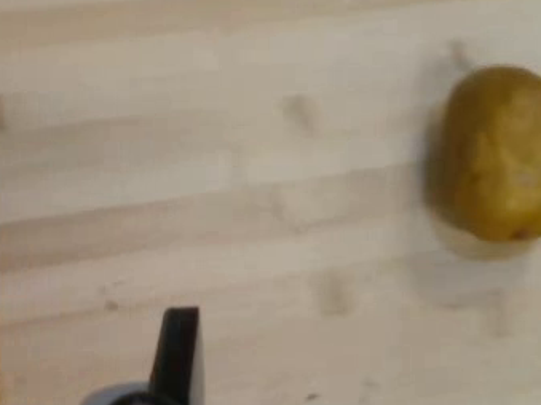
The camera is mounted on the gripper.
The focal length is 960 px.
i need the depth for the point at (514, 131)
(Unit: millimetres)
Maybe 448 millimetres.
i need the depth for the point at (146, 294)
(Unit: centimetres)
Depth: 44.5 centimetres.
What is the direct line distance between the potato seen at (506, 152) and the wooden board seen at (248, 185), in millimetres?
Roughly 123 millimetres.
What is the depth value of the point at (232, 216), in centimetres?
46.8 centimetres from the camera.
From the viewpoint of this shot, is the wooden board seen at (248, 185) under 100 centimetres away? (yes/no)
Yes.
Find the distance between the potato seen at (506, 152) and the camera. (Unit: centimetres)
44.5 centimetres.
